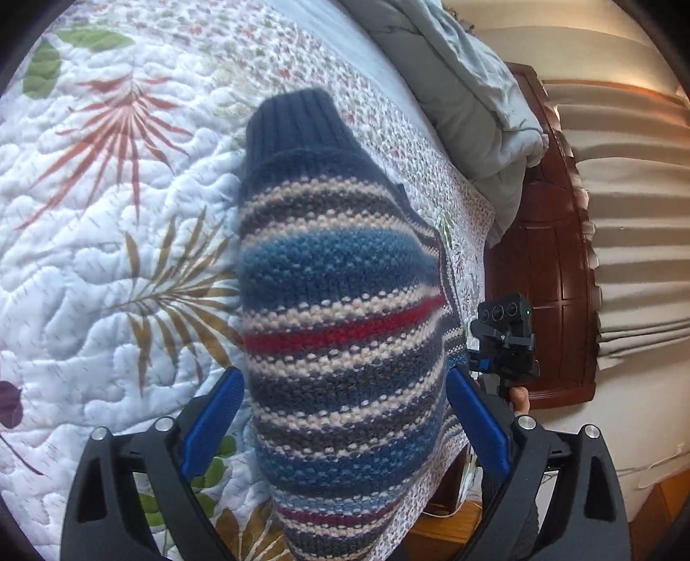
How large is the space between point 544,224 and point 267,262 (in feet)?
3.964

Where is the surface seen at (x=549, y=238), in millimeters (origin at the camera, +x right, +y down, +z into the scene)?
(874, -236, 863)

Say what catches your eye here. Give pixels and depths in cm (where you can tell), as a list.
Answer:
- grey duvet [470,108]: 48.7 cm
- quilted bedspread [108,207]
- striped knit sweater [341,276]: 10.2 cm
- dark wooden headboard [548,268]: 87.1 cm

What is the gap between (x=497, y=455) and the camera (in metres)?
0.065

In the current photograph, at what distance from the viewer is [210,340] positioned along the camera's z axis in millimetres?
123

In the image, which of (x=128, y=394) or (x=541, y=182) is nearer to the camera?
(x=128, y=394)

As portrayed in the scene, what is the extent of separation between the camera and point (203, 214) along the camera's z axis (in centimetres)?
12.6

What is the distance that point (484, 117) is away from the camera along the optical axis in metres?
0.505

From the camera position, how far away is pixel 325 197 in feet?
0.346

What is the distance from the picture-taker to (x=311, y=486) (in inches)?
3.67

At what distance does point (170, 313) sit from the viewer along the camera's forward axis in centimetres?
10.7

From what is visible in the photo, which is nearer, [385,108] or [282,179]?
[282,179]

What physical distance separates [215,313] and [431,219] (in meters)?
0.404

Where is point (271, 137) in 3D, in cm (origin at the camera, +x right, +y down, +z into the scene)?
(-3.8, -8.2, 11.8)

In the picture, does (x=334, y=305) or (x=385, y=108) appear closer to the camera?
(x=334, y=305)

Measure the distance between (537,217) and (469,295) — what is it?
633 mm

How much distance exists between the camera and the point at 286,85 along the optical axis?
0.631ft

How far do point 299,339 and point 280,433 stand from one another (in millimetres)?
43
